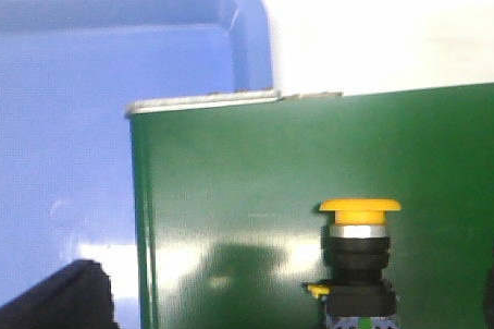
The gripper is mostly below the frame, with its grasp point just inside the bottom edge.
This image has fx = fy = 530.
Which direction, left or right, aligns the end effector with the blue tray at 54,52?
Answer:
Left!
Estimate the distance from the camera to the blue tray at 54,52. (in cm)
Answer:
The blue tray at 54,52 sits about 31.8 cm away.
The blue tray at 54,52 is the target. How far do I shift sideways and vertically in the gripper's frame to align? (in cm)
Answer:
Move 14.1 cm left and 2.5 cm up.
